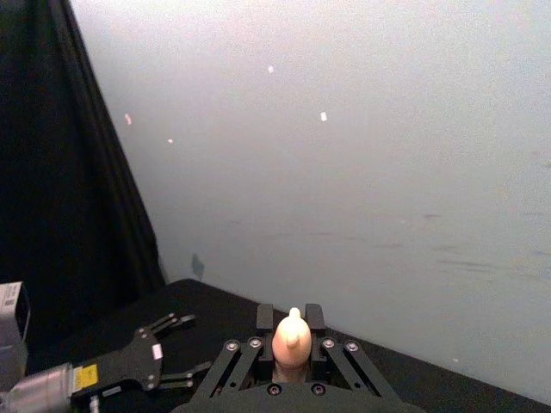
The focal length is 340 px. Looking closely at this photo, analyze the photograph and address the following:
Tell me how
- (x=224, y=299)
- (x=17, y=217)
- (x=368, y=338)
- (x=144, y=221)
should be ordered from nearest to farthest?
(x=368, y=338), (x=224, y=299), (x=17, y=217), (x=144, y=221)

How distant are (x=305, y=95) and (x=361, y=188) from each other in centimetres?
15.2

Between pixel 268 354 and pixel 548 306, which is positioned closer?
pixel 268 354

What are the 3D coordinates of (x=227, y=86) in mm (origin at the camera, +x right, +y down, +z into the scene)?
(-79, -207, 581)

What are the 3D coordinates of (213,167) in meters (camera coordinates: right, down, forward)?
(-0.122, -0.080, 0.689)

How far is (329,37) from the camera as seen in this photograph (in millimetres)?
423

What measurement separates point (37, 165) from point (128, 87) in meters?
0.309

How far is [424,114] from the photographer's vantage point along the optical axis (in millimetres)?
375

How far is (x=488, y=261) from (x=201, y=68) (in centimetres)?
54.2

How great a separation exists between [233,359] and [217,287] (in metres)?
0.740

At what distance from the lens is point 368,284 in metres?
0.509

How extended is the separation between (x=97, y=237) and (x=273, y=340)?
959mm

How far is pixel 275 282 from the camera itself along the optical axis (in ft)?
2.199

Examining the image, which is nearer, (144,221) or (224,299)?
(224,299)

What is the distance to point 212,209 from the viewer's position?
29.29 inches

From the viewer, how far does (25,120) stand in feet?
2.731

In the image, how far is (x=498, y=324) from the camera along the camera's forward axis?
39.1 centimetres

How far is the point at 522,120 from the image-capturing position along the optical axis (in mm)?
315

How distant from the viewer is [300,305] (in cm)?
63.9

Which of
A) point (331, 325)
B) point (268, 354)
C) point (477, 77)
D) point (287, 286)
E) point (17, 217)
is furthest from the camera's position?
point (17, 217)

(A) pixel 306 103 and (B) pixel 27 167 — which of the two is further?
(B) pixel 27 167

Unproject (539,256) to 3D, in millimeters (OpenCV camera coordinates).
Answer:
(271, 51, 342)

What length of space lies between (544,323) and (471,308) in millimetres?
70
